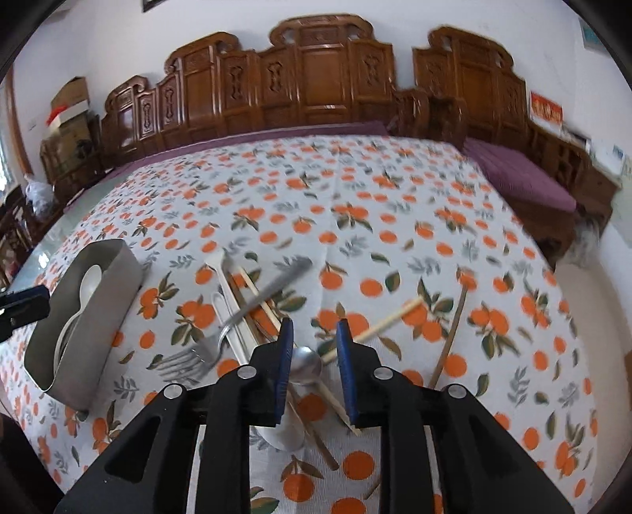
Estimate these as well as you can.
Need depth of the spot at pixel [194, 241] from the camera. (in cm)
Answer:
29.5 cm.
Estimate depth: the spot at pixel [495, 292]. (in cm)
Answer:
20.0 cm.
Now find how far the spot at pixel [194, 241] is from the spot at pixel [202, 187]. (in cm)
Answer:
17.9 cm.
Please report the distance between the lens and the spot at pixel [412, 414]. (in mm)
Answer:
56 mm.
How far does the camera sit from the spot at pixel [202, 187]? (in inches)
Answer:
16.4 in.
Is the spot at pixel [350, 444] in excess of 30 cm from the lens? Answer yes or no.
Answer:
No.
